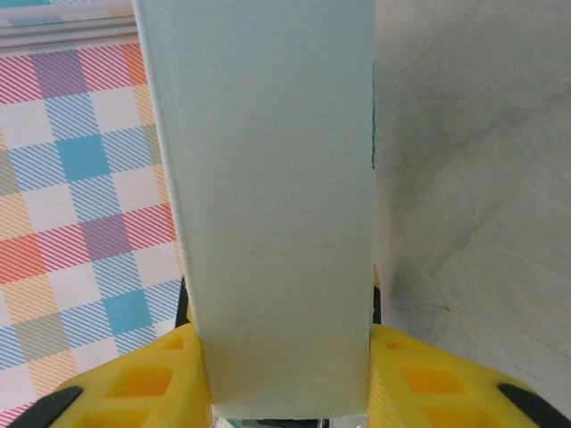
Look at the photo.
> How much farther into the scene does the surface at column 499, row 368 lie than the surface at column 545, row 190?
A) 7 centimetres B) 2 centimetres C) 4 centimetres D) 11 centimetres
C)
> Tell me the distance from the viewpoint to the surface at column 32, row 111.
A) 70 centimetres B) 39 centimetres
A)
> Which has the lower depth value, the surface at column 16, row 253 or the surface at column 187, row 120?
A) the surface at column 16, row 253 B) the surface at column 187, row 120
B)
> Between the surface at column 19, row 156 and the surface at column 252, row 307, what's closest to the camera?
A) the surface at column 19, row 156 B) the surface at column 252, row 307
B)
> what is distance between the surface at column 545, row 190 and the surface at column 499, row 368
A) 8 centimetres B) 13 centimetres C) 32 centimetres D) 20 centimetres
A)
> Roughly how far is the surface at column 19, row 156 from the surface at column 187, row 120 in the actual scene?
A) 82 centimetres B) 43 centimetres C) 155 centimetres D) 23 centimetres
A)
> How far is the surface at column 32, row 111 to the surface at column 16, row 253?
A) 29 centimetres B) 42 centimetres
A)
